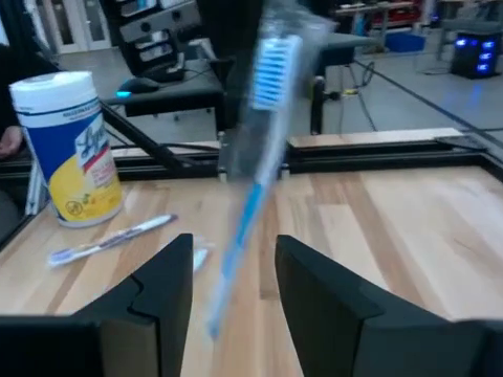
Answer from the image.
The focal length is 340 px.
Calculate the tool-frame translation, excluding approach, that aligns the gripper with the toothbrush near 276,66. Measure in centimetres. 2.0 centimetres to the right / 5.4 centimetres up
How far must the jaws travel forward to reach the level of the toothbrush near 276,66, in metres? 0.053 metres
